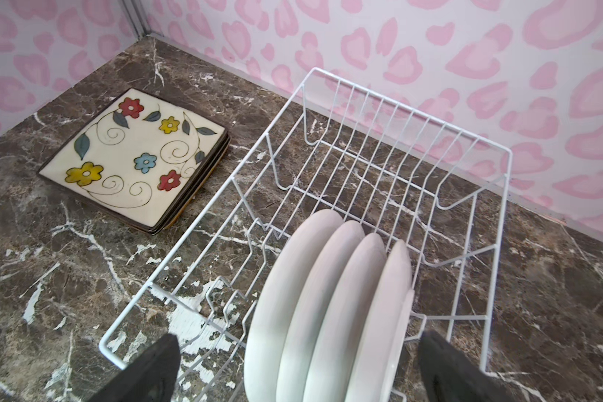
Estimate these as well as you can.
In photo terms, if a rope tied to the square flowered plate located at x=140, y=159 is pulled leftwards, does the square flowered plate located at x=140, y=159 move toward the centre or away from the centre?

away from the centre

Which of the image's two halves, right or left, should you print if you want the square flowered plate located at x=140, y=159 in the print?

left

